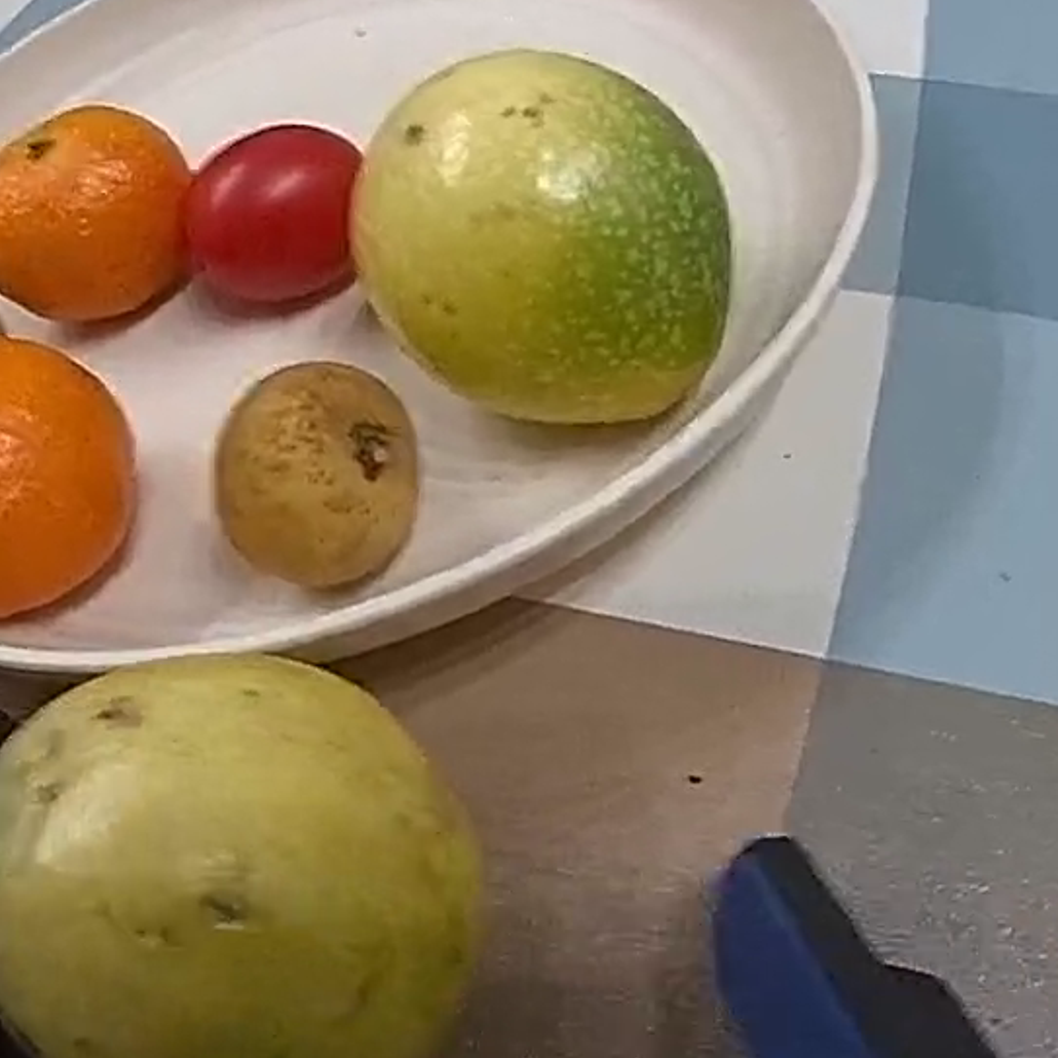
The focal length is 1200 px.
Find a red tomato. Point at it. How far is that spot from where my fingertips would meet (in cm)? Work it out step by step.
Where the fingertips would meet: at (363, 887), depth ≈ 12.9 cm
Red tomato: at (265, 209), depth ≈ 18.2 cm
Ahead = object depth − fingertip depth = 18.2 − 12.9 = 5.3 cm
Right of the fingertips ≈ -1.5 cm
Down from the fingertips ≈ -9.1 cm
Distance = √(ahead² + right² + down²) = √(5.3² + (-1.5)² + (-9.1)²) = 10.6 cm
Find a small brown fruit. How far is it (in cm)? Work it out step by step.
Position in the image: (318, 464)
Edges: (317, 363), (317, 589)
Span in pixels = 589 − 363 = 226 px
Actual span ≈ 2.8 cm
Distance = focal length × actual span / span in pixels = 1200 × 2.8 / 226 = 14.9 cm
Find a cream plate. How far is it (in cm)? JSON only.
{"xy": [318, 16], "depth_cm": 25.2}
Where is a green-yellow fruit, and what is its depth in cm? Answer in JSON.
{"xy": [211, 877], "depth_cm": 9.4}
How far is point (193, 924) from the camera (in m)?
0.093
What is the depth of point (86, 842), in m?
0.096
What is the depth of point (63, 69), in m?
0.251
